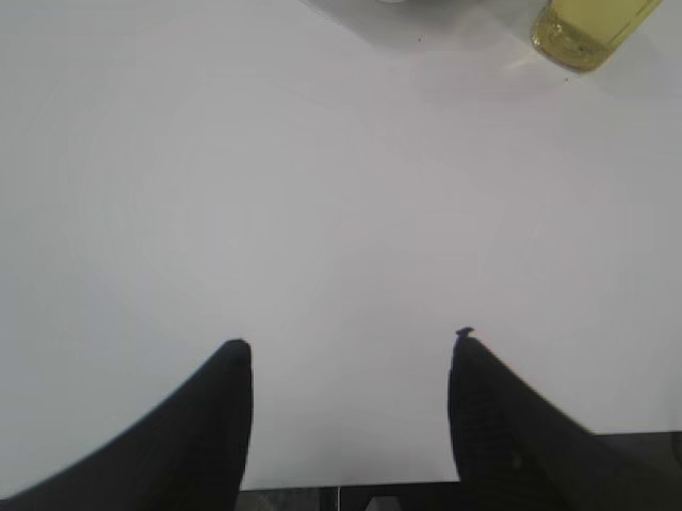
Query: In the image from the wrist camera, what shift lines the gripper up on the bottle at (579, 32) in cm? Round it.
Result: right 17; up 7
Query: how far do I still have to push forward to be even with the bottle at (579, 32)
Use cm. Round it. Just the number.
Result: 31
